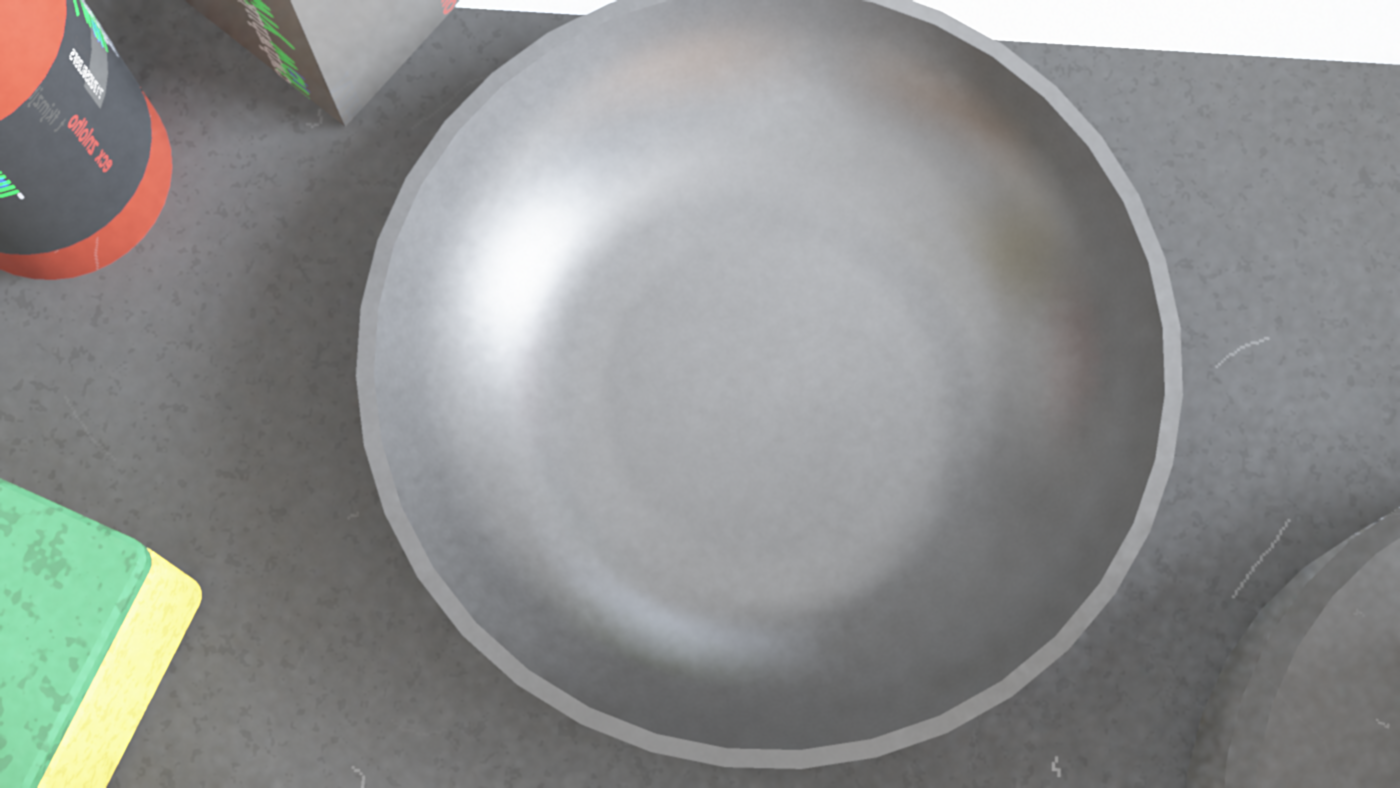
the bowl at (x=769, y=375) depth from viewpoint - 14.7 inches
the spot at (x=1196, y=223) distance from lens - 15.2 inches
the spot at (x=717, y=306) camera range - 14.9 inches
